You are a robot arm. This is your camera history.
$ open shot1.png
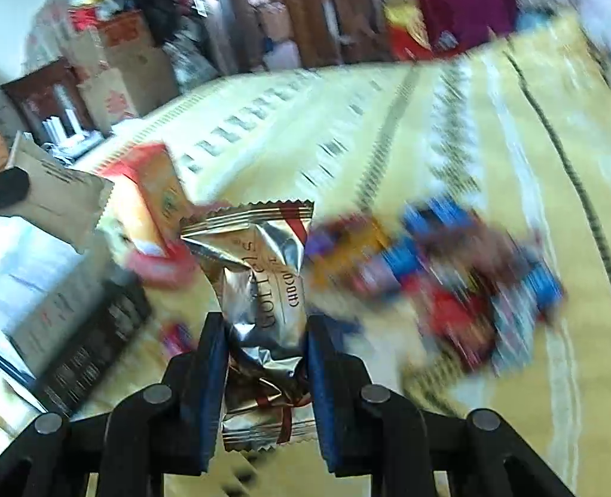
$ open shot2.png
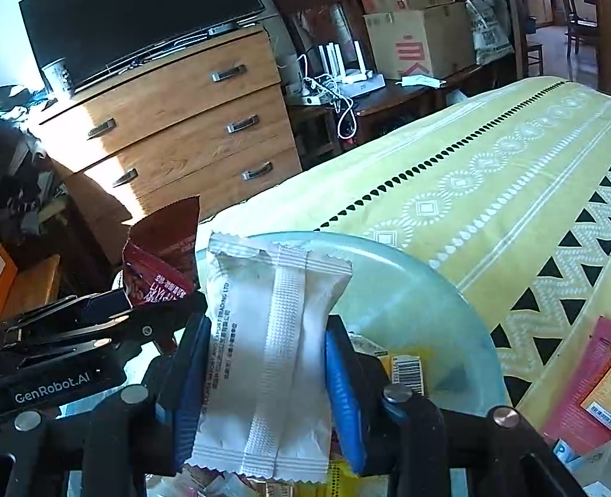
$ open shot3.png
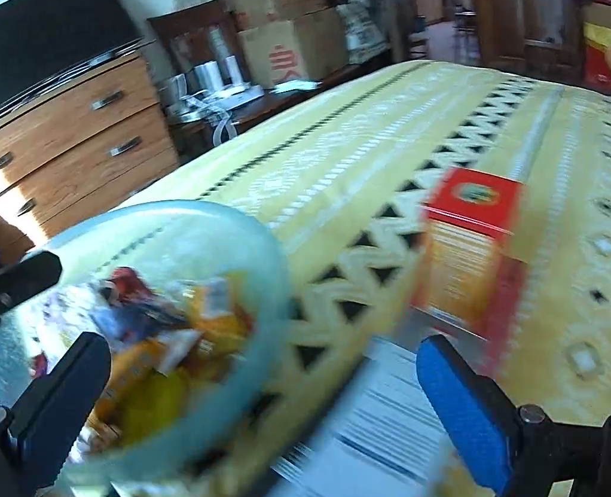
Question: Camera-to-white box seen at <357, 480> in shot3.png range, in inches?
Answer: 5.9 inches

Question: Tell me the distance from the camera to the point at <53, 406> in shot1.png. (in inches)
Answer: 10.7 inches

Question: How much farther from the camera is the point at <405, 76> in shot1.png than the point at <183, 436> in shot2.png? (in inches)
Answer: 35.4 inches

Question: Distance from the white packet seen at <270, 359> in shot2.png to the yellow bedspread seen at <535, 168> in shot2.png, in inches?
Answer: 26.7 inches

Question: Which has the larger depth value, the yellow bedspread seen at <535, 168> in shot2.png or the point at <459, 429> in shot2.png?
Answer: The yellow bedspread seen at <535, 168> in shot2.png

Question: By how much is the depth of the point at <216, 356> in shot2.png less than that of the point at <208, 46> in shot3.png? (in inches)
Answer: 56.9 inches

